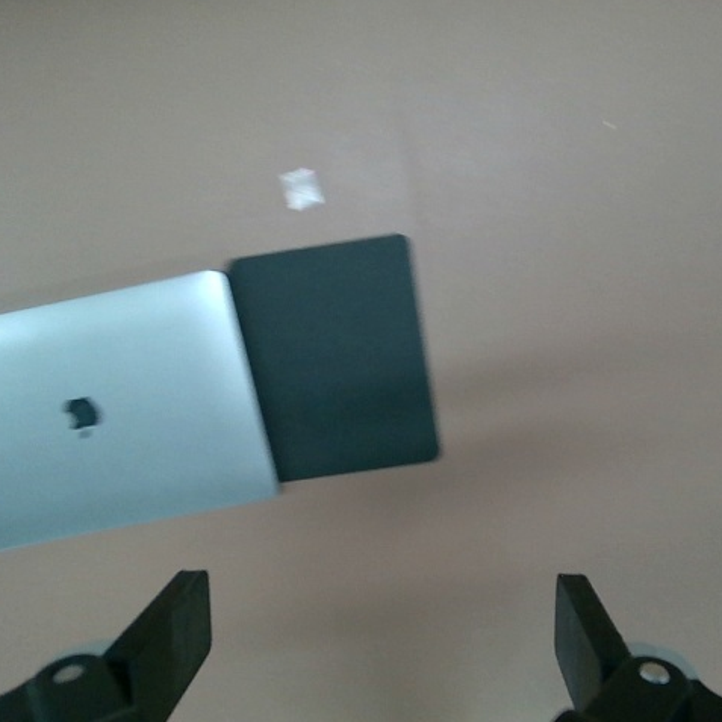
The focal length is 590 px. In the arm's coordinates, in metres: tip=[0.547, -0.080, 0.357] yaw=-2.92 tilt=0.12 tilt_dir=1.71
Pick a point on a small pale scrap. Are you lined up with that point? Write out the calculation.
Small pale scrap: pixel (303, 192)
Spot straight below the gripper: (413, 350)
Error right in the image ≈ -0.090 m
Error up in the image ≈ 0.138 m
Image right, in the arm's axes = (cos(yaw), sin(yaw)) = (cos(-2.92), sin(-2.92)) = (-0.976, -0.220)
Image up, in the arm's axes = (-sin(yaw), cos(yaw)) = (0.220, -0.976)
Move = error right · image right + error up · image up = -0.090 · (-0.976, -0.220) + 0.138 · (0.220, -0.976) = (0.118, -0.115) m
Target = tip + move = (0.547, -0.080) + (0.118, -0.115) = (0.665, -0.195) m
Distance to move = √(0.118² + (-0.115)²) = 0.165 m
Lined up (within 0.02 m)? 0.165 ≥ 0.02, so no
